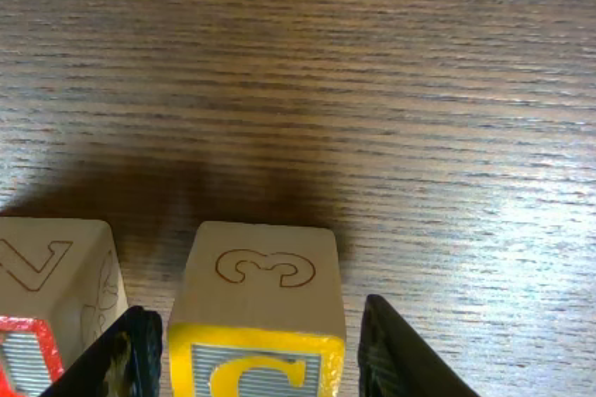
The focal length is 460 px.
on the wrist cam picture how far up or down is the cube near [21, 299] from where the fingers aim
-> 1.4 centimetres up
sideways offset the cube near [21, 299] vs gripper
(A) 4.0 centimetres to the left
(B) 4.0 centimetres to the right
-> (A)
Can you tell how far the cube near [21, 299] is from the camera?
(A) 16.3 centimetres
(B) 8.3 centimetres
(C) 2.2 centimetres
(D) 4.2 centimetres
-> (B)
